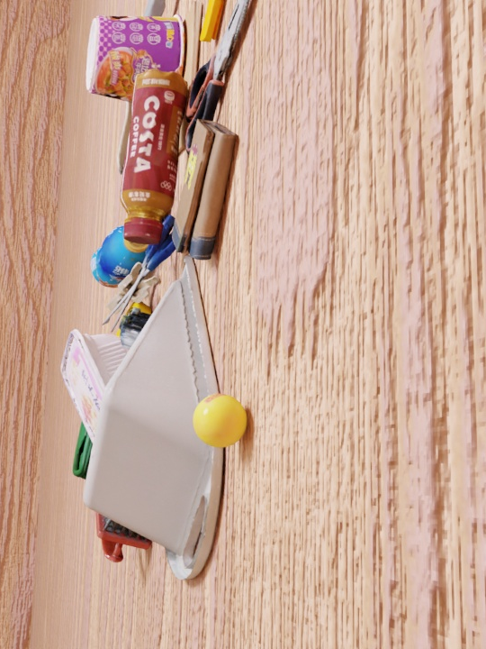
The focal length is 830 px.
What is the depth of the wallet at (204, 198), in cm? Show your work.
Edges: (217, 123), (188, 255)
True span ≈ 12.3 cm
Apparent span = √((217 − 188)² + (255 − 123)²) = 135 px
Depth = focal length × true span / apparent span = 830 × 12.3 / 135 = 75.6 cm
